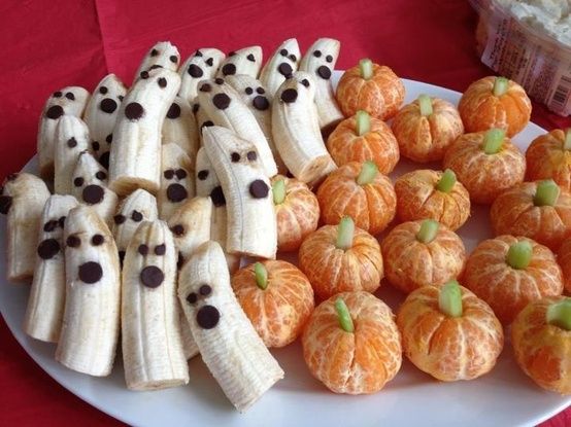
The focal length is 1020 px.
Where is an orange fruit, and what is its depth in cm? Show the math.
Location: (449, 335)
Edge pixels: (398, 313), (498, 355)
Apparent size = √((498 - 398)² + (355 - 313)²) = 108 px
Real size ≈ 5.5 cm
Distance = focal length · real size / apparent size = 1020 · 5.5 / 108 = 51.9 cm
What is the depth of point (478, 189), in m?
0.614
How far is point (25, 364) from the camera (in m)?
0.568
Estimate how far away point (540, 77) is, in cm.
71.8
